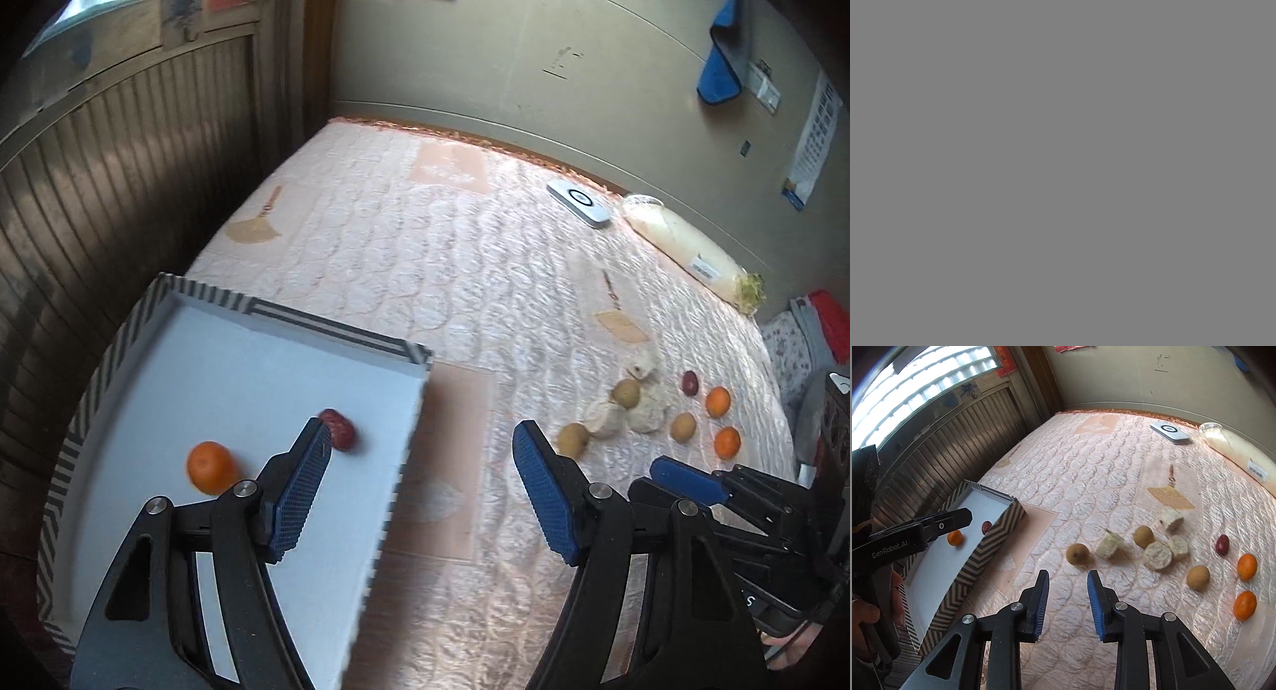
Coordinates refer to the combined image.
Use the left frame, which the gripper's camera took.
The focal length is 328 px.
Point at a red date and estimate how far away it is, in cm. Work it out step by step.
Position in the image: (341, 428)
Edges: (330, 408), (350, 450)
Apparent size = sqrt((350 - 330)^2 + (450 - 408)^2) = 47 px
Real size: about 2.8 cm
Distance = focal length * real size / apparent size = 328 * 2.8 / 47 = 19.5 cm
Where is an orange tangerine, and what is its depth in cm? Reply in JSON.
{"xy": [211, 467], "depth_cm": 14.5}
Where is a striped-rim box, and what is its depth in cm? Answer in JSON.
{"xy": [330, 324], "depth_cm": 20.0}
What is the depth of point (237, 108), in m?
0.352
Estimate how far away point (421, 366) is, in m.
0.213
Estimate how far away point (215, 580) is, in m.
0.129
